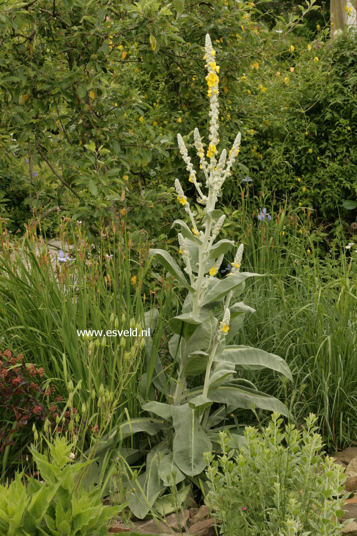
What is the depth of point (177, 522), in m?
2.41
